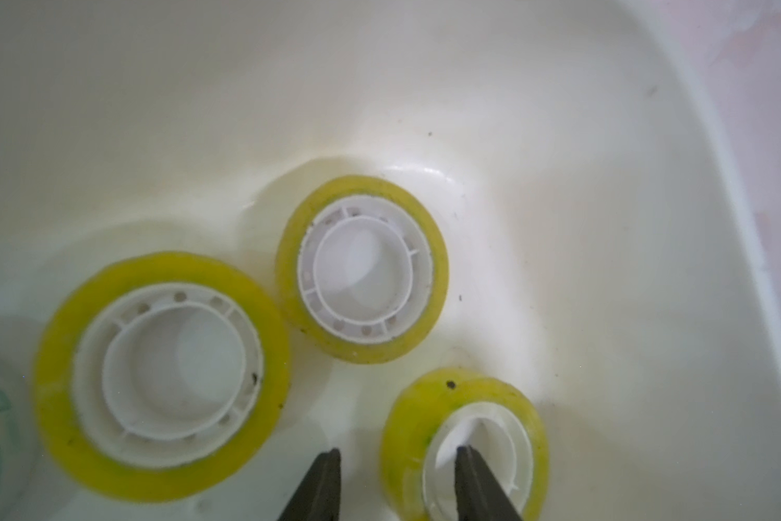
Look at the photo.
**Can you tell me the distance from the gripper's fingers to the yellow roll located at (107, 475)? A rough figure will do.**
About 65 millimeters.

